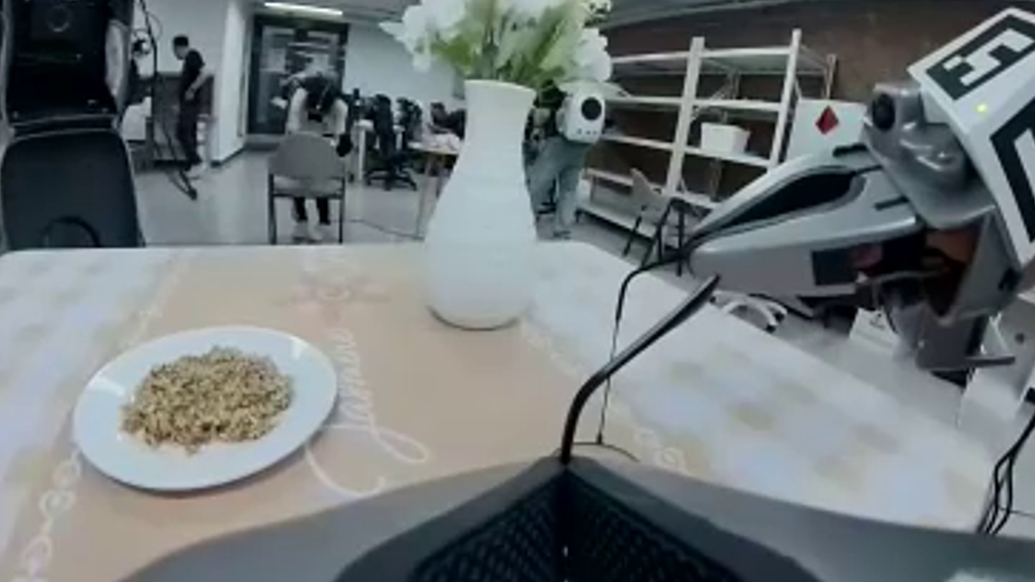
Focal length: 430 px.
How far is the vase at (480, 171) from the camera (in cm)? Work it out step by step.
Physical span ≈ 19.8 cm
Edge pixels: (480, 81), (480, 326)
Apparent span = 326 − 81 = 245 px
Depth = focal length × physical span ÷ apparent span = 430 × 19.8 ÷ 245 = 34.8 cm
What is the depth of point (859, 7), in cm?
292.0
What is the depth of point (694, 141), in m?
3.986
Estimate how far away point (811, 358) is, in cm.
38.9
